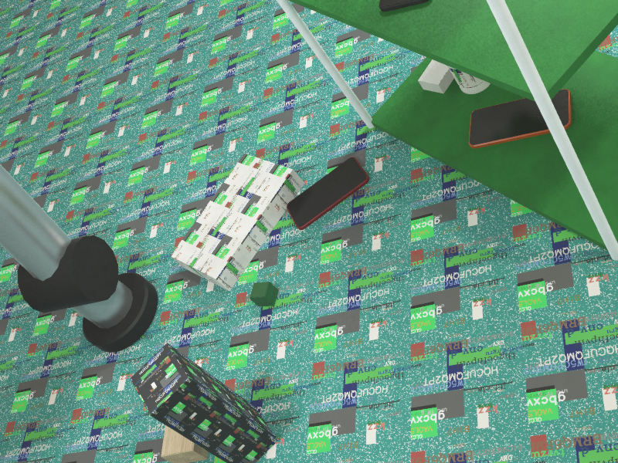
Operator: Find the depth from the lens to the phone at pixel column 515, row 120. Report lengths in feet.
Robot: 4.2
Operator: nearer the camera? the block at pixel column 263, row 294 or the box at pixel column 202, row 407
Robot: box
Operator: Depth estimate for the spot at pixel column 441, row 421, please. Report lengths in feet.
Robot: 3.6
